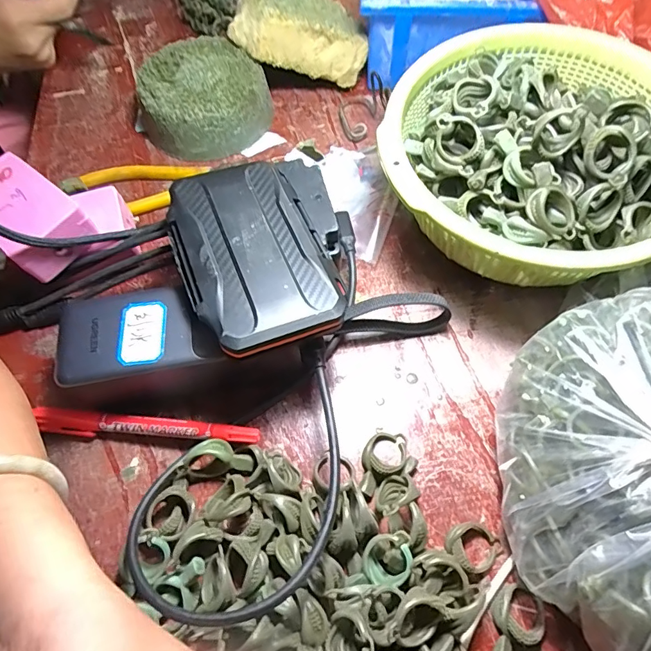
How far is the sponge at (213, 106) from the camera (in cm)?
38.4
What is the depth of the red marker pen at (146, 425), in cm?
26.9
